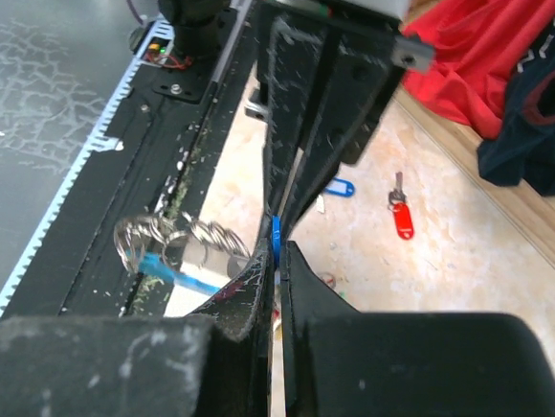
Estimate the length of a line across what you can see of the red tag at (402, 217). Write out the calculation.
Actual span ≈ 4.7 cm
Opposite edges: (399, 203), (408, 239)
Span in the image = √((408 - 399)² + (239 - 203)²) = 37 px
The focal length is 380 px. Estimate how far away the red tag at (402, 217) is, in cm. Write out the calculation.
Distance from the camera = focal length · actual span / span in the image = 380 · 4.7 / 37 = 48.3 cm
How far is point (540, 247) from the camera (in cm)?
46.7
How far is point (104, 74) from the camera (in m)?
0.525
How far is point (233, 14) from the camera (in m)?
0.604
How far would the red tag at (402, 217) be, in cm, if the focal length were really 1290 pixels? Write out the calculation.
Distance from the camera = focal length · actual span / span in the image = 1290 · 4.7 / 37 = 163.9 cm
